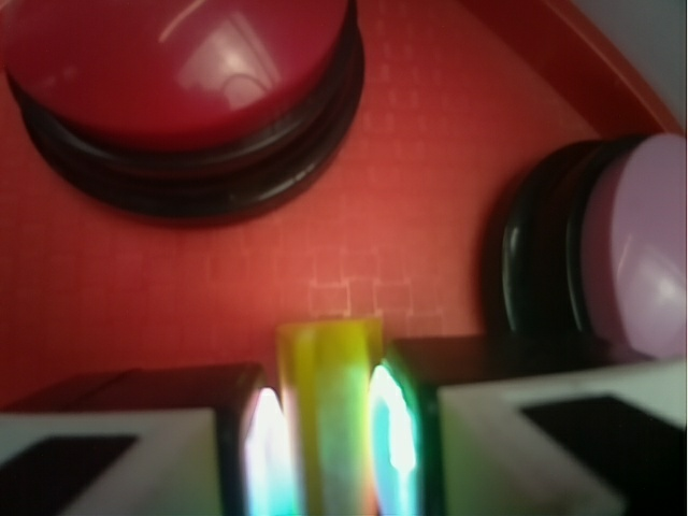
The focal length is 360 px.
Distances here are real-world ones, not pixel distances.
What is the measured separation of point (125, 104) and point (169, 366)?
0.055 metres

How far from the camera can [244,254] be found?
0.281 feet

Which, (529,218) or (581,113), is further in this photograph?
(581,113)

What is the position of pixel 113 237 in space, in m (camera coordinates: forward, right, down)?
(0.082, -0.050, -0.006)

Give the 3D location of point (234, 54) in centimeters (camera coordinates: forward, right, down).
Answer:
(6.2, -1.7, -3.8)

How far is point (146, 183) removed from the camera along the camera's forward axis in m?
0.071

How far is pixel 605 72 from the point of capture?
0.101m

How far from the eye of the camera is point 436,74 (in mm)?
101

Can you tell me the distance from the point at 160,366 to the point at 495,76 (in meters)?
0.123

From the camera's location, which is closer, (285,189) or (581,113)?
(285,189)

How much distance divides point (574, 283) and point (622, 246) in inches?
0.44

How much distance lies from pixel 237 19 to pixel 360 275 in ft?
0.196

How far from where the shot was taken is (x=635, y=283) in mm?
63

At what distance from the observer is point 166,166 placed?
6.6 cm

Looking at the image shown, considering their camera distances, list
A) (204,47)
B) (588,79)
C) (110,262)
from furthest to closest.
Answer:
(588,79) > (110,262) > (204,47)

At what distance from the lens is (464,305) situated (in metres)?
0.091

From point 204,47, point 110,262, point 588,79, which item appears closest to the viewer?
point 204,47

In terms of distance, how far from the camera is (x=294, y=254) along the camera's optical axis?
0.087 meters

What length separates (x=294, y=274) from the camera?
87 millimetres

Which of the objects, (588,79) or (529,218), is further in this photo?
(588,79)

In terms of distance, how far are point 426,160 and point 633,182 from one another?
0.156 feet

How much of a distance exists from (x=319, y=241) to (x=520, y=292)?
0.049m

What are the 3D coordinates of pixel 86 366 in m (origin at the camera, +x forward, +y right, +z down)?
(0.077, -0.054, 0.023)
